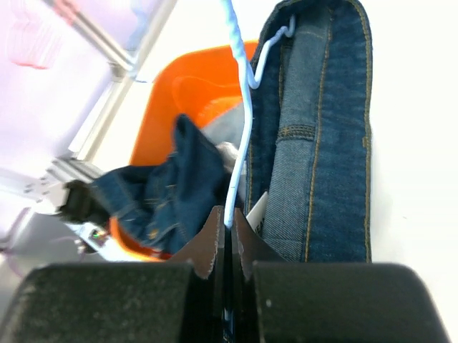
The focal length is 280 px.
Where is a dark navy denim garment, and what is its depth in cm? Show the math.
Position in the image: (161, 204)
Edge pixels: (122, 227), (215, 147)
Size in the image = √((215 − 122)² + (227 − 147)²) = 123 px
Actual size ≈ 19.5 cm
Depth = focal length × actual size / size in the image = 280 × 19.5 / 123 = 44.4 cm
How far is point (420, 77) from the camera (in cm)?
51.6
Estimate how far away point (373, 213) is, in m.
0.472
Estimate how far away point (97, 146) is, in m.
0.783
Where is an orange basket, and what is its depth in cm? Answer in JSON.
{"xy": [197, 86], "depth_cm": 60.5}
